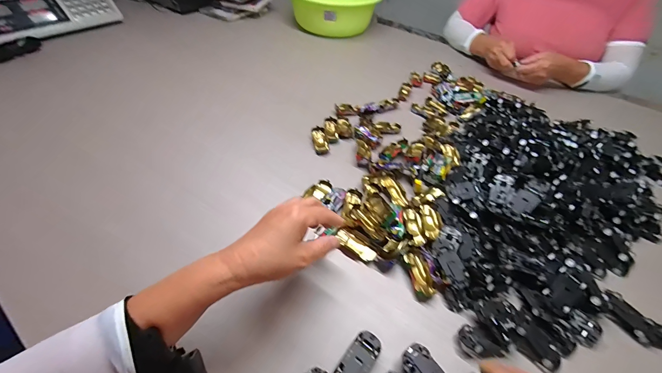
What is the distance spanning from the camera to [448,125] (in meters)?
0.66

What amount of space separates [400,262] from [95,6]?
1128mm

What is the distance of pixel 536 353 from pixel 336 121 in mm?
491

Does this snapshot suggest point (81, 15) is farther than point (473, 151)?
Yes

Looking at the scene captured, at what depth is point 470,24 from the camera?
94.8 cm

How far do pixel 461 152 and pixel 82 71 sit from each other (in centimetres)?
106.1

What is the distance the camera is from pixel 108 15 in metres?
0.91

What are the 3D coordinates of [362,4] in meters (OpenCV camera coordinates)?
(0.104, -0.606, 1.012)

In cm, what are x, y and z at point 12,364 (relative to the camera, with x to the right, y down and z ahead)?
(-25.0, 14.0, 23.9)

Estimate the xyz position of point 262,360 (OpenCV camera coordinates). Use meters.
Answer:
(-0.077, 0.194, 0.340)

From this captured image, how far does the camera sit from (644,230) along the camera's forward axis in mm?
482

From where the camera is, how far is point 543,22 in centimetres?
89.3

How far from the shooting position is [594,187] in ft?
1.64

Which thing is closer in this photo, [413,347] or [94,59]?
[413,347]

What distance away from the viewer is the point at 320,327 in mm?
369

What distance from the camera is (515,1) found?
898 mm

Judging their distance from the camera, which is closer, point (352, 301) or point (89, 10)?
point (352, 301)

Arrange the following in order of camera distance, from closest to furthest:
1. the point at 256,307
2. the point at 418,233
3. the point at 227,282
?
the point at 227,282
the point at 256,307
the point at 418,233

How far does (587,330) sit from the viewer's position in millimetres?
365

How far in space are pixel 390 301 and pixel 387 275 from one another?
33 mm

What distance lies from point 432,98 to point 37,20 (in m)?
1.06

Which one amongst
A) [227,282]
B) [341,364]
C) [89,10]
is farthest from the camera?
[89,10]

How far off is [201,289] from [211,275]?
1.4 centimetres
